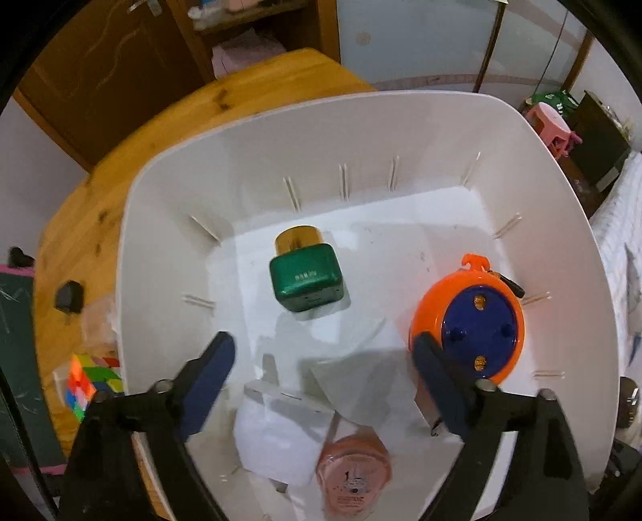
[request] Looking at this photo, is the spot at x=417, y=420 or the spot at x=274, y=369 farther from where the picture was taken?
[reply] I think the spot at x=274, y=369.
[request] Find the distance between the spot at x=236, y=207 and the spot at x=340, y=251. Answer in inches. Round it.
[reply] approx 3 inches
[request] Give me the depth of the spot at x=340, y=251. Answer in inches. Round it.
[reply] It's roughly 7 inches from the lens.
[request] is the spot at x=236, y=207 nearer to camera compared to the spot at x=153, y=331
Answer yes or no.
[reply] no
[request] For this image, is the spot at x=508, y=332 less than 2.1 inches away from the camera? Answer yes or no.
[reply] no
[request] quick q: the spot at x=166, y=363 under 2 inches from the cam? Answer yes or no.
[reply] no
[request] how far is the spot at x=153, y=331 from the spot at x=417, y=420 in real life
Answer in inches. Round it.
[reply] 6 inches or so.
